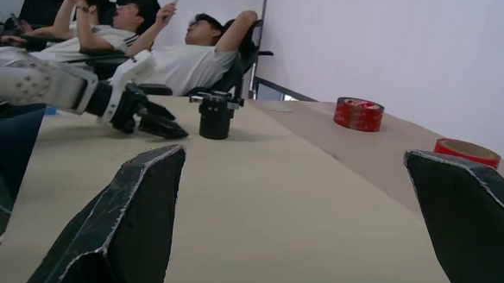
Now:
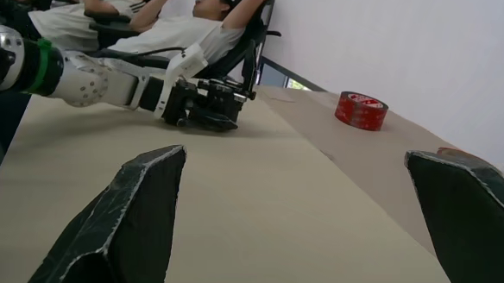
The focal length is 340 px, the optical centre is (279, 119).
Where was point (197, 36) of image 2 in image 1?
[191, 62]
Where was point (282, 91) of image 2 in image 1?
[279, 103]
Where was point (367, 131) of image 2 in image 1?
[366, 132]
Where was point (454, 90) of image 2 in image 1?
[446, 88]
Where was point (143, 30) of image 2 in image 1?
hidden
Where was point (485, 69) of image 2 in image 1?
[473, 64]
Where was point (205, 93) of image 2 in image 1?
moved
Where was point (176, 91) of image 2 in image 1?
moved
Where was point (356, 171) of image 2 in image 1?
[360, 166]
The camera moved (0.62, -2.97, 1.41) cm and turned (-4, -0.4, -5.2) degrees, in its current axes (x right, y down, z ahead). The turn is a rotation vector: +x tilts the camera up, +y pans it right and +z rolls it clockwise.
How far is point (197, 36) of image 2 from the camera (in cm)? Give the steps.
Match in image 1: (191, 62)
Lens distortion: small
With the camera's turn undone = (191, 62) rotated by (4, 0.4, 5.2) degrees = (199, 30)
Parallax in y = 30 - 36 = -6 px, too small to triangulate
Estimated depth ≈ 138.2 cm
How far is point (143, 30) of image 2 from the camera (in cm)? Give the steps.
Match in image 1: hidden, so can't triangulate
Estimated depth ≈ 158.1 cm
